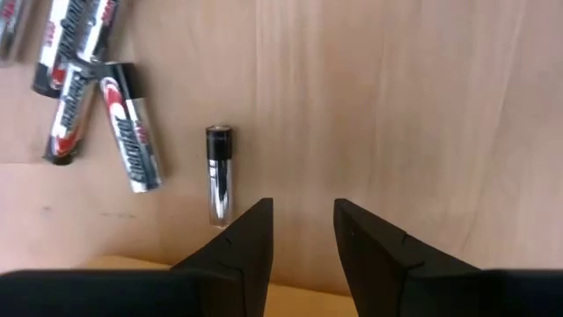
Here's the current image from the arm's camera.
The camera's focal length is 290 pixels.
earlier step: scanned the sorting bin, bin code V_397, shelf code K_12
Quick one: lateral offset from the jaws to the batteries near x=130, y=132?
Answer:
Left by 6.7 cm
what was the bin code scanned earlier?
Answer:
V_397
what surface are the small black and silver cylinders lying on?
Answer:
a light wooden surface
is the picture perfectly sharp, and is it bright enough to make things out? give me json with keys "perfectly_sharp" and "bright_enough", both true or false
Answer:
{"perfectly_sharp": false, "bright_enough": true}
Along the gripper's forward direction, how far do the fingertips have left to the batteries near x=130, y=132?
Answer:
0.6 cm
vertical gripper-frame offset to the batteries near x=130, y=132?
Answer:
Up by 3.0 cm
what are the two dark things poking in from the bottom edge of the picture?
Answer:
the gripper's fingers
